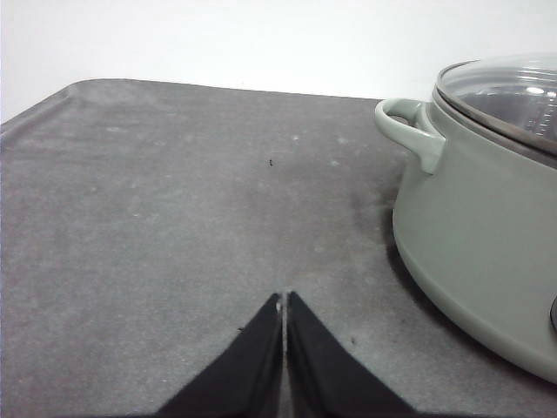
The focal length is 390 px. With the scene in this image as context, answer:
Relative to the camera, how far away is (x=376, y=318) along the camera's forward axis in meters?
0.28

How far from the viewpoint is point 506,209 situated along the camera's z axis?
203 millimetres

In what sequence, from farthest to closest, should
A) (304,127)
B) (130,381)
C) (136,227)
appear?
(304,127), (136,227), (130,381)

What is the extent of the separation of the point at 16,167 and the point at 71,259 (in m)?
0.18

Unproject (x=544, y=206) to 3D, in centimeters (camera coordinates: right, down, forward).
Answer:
(12.0, -0.1, 18.8)

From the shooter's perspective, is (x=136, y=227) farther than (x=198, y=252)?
Yes

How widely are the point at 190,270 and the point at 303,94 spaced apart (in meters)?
0.49

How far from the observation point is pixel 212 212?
1.221 feet

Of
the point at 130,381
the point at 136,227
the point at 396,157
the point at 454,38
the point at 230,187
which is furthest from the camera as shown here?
the point at 454,38

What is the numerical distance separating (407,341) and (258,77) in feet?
1.86

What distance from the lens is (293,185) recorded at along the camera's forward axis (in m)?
0.43

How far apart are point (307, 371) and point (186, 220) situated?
297mm

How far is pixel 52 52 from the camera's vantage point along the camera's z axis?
68.4 centimetres

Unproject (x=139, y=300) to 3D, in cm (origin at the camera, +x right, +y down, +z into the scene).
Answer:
(-10.4, 6.4, 27.5)

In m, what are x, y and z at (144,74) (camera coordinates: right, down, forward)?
(-0.258, -0.239, 0.707)

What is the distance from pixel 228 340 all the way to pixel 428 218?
0.15 meters

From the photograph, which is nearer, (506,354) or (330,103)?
(506,354)

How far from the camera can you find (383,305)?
0.29 m

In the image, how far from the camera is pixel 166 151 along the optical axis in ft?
1.56

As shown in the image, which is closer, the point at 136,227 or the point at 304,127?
the point at 136,227

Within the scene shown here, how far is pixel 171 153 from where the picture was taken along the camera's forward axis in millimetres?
473

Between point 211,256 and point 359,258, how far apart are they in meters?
0.12

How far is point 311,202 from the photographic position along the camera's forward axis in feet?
1.31
